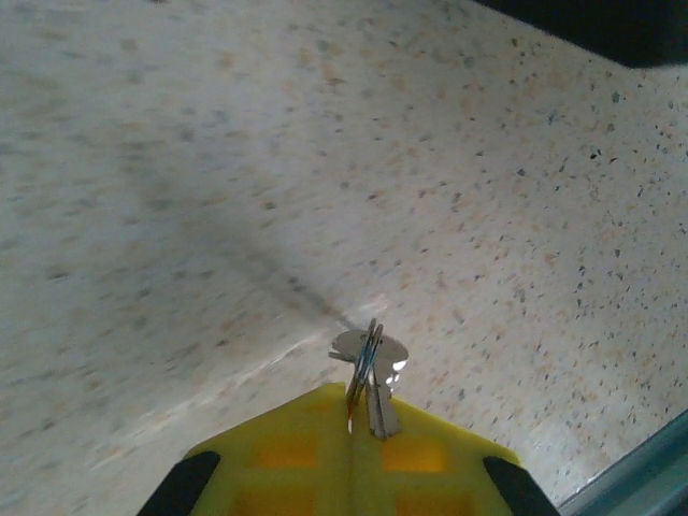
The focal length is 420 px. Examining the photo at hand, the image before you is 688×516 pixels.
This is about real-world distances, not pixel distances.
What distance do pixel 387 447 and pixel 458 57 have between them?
0.11m

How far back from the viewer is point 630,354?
174 mm

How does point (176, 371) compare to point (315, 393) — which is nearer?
point (315, 393)

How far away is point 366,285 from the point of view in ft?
0.42

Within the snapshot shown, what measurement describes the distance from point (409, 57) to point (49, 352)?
0.12m

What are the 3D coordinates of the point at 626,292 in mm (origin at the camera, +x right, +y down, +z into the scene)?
(113, 14, 166)

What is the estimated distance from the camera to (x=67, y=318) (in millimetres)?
103

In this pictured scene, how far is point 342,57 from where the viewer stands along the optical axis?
112mm

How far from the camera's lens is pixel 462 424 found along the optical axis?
5.96 inches

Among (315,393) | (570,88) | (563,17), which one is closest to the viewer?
(563,17)

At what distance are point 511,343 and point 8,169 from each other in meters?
0.16

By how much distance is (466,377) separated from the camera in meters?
0.15

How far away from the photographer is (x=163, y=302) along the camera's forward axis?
4.32 inches

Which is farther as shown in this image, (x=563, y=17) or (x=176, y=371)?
(x=176, y=371)

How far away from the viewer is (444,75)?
12.3cm

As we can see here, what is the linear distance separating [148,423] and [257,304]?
0.04 m

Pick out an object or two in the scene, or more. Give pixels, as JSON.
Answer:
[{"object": "key", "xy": [372, 360]}]

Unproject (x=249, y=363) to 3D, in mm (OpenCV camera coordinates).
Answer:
(-27, 31, 121)
